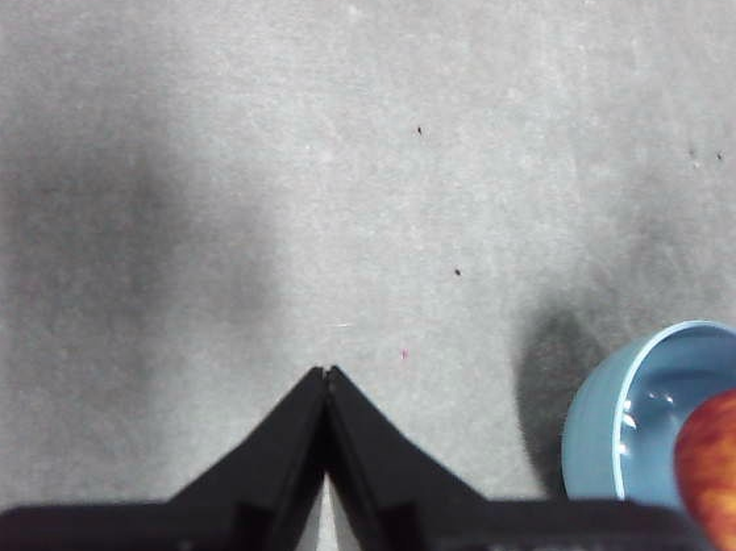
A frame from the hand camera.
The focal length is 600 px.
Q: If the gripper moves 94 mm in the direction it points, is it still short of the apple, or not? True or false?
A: False
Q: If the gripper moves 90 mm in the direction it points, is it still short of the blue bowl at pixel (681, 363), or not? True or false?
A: True
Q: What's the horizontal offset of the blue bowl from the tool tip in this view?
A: 163 mm to the right, approximately.
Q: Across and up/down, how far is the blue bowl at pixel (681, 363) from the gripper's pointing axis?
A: The gripper should go 163 mm to the right and 67 mm down.
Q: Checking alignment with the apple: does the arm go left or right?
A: The apple? right.
